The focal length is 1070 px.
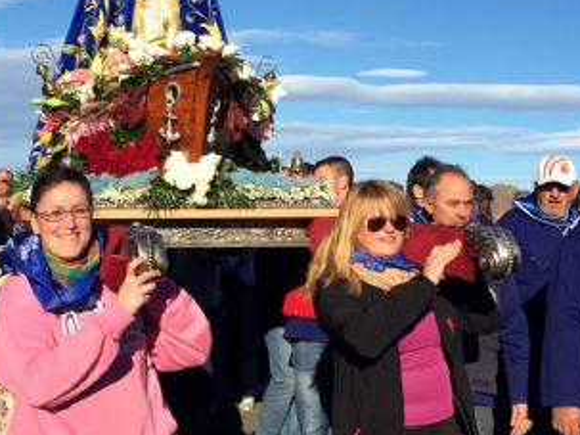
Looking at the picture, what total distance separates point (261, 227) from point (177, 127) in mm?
936

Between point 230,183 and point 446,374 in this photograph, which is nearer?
point 446,374

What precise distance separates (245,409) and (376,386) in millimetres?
5603

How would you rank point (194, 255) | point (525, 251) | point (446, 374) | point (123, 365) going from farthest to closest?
1. point (194, 255)
2. point (525, 251)
3. point (446, 374)
4. point (123, 365)

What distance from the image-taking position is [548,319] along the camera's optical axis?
536 centimetres

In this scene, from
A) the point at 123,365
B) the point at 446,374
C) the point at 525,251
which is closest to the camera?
the point at 123,365

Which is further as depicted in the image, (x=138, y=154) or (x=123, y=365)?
(x=138, y=154)

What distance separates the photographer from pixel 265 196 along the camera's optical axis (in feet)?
22.3

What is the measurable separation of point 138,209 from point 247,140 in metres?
1.71

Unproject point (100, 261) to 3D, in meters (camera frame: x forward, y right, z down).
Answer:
(3.92, -0.70, 0.16)

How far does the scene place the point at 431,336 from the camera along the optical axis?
4.55 m

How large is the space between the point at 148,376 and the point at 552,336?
226 cm

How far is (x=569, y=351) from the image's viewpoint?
5.27 m

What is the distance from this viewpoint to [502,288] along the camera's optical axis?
552cm

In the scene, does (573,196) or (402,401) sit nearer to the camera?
(402,401)

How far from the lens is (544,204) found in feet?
22.5

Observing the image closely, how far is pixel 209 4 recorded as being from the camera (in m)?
10.1

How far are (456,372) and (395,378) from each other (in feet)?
1.21

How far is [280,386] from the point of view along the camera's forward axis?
7.43 meters

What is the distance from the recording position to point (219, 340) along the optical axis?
11424mm

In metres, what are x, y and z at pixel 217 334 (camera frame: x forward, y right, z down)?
(11.27, -0.76, 1.21)

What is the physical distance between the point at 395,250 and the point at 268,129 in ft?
12.0

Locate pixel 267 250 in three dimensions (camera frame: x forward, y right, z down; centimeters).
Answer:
(782, -17, 23)
